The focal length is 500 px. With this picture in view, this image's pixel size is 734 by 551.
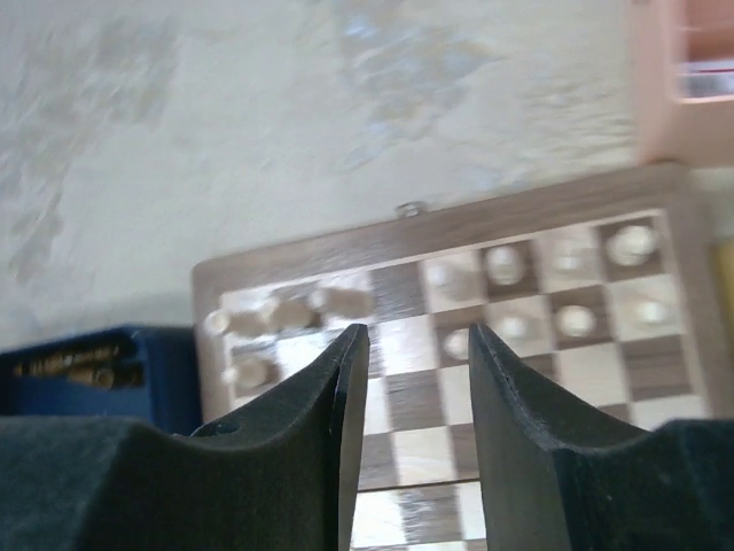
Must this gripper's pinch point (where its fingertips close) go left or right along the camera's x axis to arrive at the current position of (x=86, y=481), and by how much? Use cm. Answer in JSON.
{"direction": "left", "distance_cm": 3.3}

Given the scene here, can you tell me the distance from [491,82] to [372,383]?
192mm

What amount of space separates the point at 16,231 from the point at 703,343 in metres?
0.47

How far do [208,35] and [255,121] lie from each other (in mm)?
79

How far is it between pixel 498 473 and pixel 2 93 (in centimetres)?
49.4

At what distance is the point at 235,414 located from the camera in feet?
0.28

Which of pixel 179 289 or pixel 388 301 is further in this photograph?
pixel 179 289

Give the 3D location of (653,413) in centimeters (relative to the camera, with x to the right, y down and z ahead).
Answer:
(13.8, 6.7, 22.4)

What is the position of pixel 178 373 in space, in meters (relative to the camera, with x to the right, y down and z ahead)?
(-0.107, 0.056, 0.297)

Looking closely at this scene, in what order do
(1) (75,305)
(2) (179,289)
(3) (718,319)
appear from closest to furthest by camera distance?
(3) (718,319), (2) (179,289), (1) (75,305)

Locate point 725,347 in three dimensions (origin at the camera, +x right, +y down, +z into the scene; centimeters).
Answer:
(17.0, 3.4, 21.7)

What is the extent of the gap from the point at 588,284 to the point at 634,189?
53 mm

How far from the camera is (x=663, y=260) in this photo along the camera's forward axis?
231 mm

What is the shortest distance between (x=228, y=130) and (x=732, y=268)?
1.026 feet

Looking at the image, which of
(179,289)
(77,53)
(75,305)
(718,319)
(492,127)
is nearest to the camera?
(718,319)

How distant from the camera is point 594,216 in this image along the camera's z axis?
0.24m

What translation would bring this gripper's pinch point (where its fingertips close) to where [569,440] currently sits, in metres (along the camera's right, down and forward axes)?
(0.012, 0.004, -0.085)

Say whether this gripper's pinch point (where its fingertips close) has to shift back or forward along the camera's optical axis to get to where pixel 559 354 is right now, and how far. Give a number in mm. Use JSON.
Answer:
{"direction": "forward", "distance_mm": 94}

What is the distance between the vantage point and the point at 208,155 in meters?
0.36

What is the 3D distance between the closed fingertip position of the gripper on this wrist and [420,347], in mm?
121

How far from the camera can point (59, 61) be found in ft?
1.35

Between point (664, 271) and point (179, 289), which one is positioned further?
point (179, 289)

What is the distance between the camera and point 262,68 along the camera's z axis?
351mm

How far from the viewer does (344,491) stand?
9.8 centimetres

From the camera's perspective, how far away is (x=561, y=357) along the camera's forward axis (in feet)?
0.79

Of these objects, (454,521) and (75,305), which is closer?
(454,521)

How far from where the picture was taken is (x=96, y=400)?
1.182ft
